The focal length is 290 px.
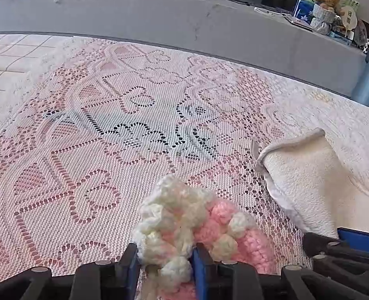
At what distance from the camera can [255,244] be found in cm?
15.8

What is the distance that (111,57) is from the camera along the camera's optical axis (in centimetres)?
38.6

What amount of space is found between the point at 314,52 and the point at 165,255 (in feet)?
5.452

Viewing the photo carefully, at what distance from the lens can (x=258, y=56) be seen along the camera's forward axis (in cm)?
154.5

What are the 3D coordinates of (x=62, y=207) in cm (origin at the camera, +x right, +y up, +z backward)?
(-8.6, -3.9, -19.1)

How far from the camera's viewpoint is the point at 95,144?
0.816 feet

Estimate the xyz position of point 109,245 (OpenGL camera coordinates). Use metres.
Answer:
(-0.048, -0.060, -0.176)

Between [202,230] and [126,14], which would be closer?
[202,230]

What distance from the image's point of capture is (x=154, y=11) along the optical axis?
142.6 cm

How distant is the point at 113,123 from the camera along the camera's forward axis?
0.276 metres

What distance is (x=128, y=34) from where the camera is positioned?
151.0cm

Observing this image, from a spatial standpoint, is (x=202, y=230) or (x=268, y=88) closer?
(x=202, y=230)

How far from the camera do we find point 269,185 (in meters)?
0.241

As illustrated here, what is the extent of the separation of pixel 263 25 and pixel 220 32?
234mm

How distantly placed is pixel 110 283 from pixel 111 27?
161.6cm

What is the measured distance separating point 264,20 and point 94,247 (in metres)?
1.531

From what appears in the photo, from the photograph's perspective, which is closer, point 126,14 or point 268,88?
point 268,88
